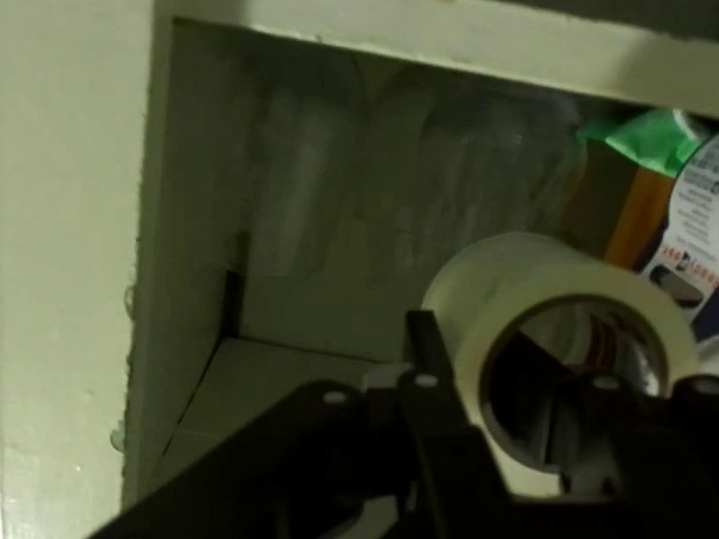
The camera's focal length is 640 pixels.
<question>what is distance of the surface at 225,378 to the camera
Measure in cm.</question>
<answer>48.6</answer>
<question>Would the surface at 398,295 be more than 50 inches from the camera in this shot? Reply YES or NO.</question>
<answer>NO</answer>
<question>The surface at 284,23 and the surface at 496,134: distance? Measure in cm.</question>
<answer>17.3</answer>
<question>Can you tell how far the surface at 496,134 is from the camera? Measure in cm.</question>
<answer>34.0</answer>
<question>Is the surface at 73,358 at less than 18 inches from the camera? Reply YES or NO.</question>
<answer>YES</answer>
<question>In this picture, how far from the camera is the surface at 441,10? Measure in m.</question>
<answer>0.194</answer>
